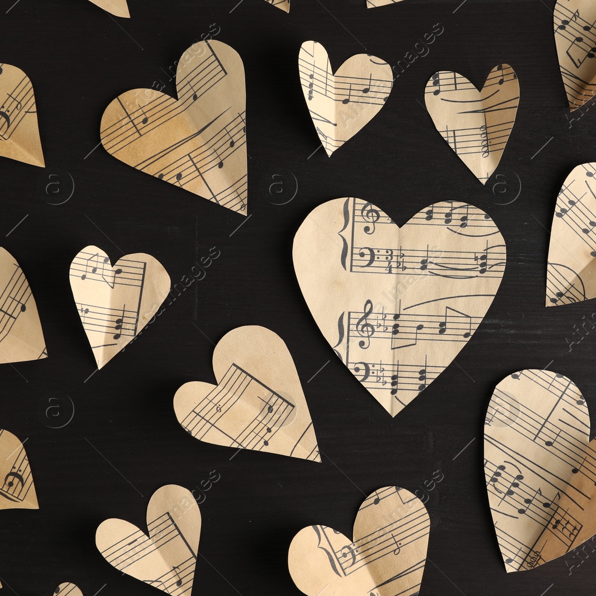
**What depth does the camera see point 157,248 at? [centimeters]**
The z-distance from the camera to point 157,248 is 19.0 cm.

**how about the large paper heart located at 399,287, is it farther than 30 cm from the camera
(yes/no)**
No.

**Can you tell how far point 152,284 is from the camera? [centimeters]**
The distance from the camera to point 152,284 is 18.7 cm.

**If I'm looking through this camera, how far away is point 488,333? [centimeters]**
The camera sees point 488,333 at a depth of 19.0 cm.

**Find the distance between point 103,497 and the camera. [centimeters]**
Point 103,497 has a depth from the camera of 19.3 cm.

